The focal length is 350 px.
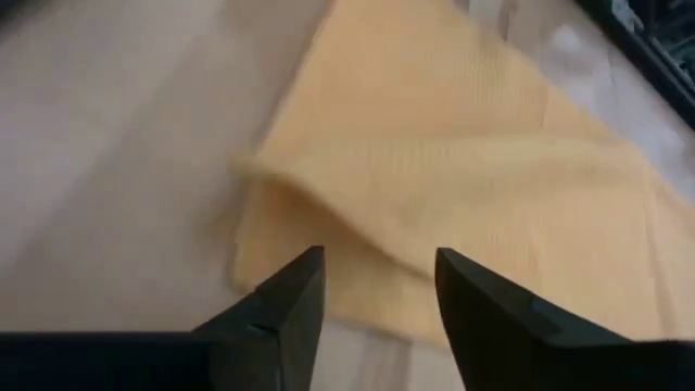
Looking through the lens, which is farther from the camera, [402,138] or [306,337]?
[402,138]

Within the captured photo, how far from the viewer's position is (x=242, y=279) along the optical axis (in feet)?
0.416

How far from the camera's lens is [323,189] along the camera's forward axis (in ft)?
0.513

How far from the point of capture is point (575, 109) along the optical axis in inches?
13.13

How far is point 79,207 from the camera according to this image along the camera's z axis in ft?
0.356

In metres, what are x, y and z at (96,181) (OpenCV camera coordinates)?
(-0.082, -0.005, 0.113)

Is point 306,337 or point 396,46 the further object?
point 396,46

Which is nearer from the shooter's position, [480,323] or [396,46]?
[480,323]

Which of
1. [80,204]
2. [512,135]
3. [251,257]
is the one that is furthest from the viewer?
[512,135]

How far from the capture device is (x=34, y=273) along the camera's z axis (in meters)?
0.098

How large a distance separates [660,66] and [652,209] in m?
0.285

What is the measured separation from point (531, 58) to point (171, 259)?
33.8cm

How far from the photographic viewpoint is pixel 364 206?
0.165 m

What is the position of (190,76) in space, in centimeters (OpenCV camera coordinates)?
(-6.4, -4.9, 14.2)

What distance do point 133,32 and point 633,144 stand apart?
0.469 m

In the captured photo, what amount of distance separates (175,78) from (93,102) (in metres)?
0.030

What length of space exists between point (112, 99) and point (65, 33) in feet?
0.092

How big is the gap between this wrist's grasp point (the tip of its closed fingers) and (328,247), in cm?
4.5

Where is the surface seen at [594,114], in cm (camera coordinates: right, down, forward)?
(24.9, -8.4, 35.5)

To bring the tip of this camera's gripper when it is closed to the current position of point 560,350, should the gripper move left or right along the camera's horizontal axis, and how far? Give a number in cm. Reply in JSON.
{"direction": "right", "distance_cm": 2.1}

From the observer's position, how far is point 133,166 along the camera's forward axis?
0.394ft

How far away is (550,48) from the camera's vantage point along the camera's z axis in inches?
13.82

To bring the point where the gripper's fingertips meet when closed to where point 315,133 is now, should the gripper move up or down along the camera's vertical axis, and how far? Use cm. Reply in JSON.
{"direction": "up", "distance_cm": 4.9}

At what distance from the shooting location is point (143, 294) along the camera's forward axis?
11.0cm

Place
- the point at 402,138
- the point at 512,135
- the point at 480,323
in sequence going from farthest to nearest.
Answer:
1. the point at 512,135
2. the point at 402,138
3. the point at 480,323

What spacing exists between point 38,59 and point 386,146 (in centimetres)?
14.2

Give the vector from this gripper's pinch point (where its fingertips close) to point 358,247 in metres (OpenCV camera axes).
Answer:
(-0.006, 0.003, 0.048)
